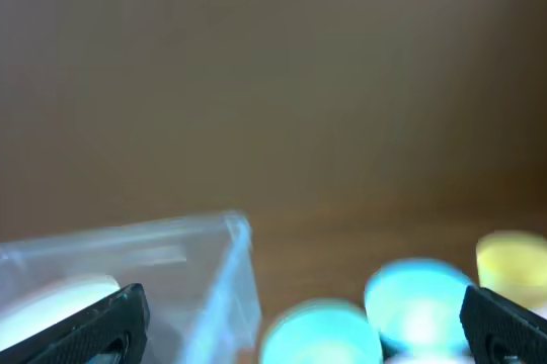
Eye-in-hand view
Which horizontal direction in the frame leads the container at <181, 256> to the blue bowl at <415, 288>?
right
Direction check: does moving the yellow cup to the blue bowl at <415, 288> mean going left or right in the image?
left
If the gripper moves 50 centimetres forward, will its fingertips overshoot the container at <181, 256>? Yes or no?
yes
